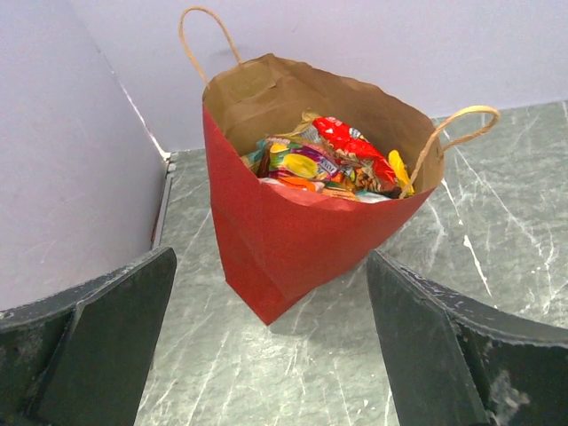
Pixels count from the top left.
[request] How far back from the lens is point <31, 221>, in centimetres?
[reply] 37.9 centimetres.
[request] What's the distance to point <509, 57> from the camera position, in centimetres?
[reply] 59.8 centimetres.
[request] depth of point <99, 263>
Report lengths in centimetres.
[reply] 48.9 centimetres.
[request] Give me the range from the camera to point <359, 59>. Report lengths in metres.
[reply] 0.591 metres.
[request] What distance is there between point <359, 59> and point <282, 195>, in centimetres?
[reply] 40.2 centimetres.
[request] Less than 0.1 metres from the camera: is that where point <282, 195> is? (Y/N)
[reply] N.
